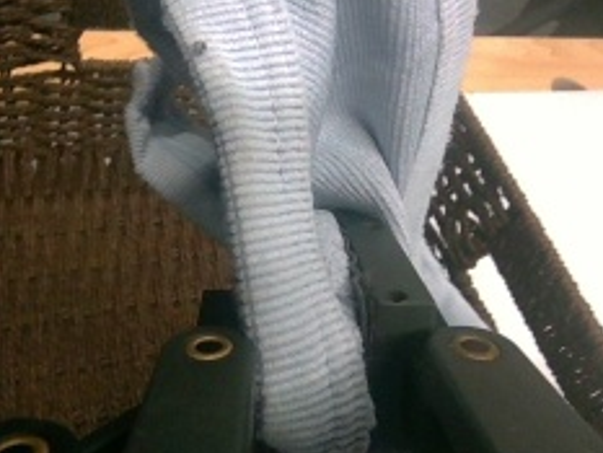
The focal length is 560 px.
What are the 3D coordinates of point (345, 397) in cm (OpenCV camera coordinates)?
(0.6, 2.5, 8.1)

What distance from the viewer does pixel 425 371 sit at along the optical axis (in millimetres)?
73

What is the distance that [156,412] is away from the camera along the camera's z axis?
61 millimetres

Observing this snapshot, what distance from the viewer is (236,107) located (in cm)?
8.0

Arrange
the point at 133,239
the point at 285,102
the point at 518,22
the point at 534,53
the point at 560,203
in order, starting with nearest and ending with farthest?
the point at 285,102 < the point at 133,239 < the point at 560,203 < the point at 534,53 < the point at 518,22

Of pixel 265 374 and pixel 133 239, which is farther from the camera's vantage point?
pixel 133 239

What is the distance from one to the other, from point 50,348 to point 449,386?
0.242m

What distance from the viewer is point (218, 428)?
2.35 inches

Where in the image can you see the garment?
(317, 125)

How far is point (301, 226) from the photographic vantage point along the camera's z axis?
8.3 cm

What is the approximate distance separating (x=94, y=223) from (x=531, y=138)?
0.358 meters

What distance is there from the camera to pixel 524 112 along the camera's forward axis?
1.641ft

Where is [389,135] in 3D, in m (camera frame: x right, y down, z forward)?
(0.017, -0.018, 0.112)

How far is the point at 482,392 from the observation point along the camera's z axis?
0.066 m

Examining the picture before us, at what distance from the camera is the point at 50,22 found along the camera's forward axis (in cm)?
25.6

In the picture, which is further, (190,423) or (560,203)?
(560,203)

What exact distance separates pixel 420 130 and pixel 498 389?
0.058 meters

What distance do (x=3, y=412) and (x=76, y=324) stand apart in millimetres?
52
